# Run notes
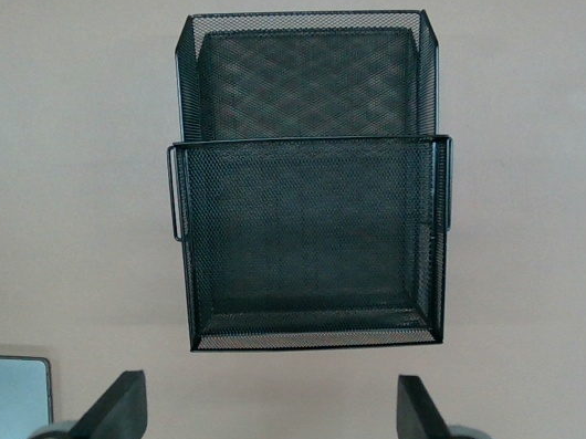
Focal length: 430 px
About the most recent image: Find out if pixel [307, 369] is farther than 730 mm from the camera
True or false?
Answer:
False.
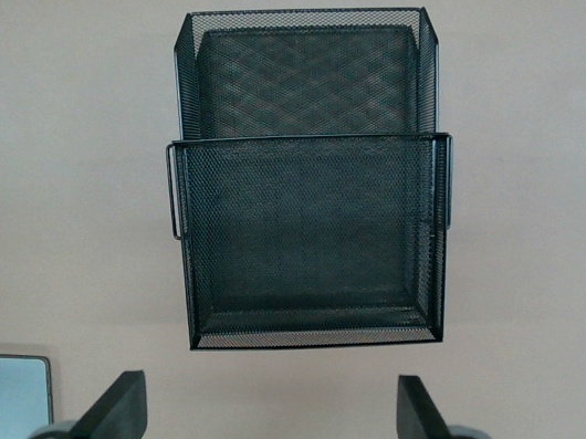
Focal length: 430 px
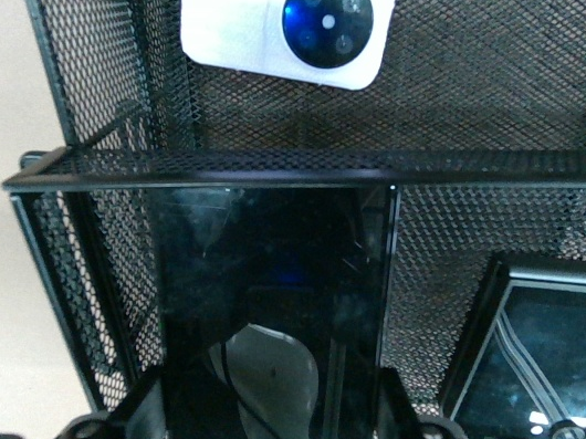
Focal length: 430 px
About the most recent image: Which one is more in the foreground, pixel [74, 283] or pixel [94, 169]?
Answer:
Pixel [94, 169].
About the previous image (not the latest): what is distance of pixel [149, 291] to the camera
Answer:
Approx. 561 mm.
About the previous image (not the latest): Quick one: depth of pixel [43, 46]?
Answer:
Approx. 518 mm.
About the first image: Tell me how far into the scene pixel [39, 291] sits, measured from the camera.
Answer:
Approx. 563 mm.
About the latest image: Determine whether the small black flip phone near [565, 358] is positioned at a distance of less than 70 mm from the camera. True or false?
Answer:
False.
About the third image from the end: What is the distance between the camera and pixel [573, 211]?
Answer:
Approx. 539 mm.
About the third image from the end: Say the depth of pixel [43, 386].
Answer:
Approx. 577 mm.
